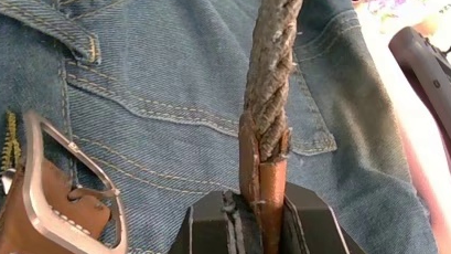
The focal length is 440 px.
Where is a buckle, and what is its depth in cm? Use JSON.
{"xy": [46, 222], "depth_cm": 12.1}
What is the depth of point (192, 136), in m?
0.212
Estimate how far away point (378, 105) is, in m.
0.305
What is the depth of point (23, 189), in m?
0.125
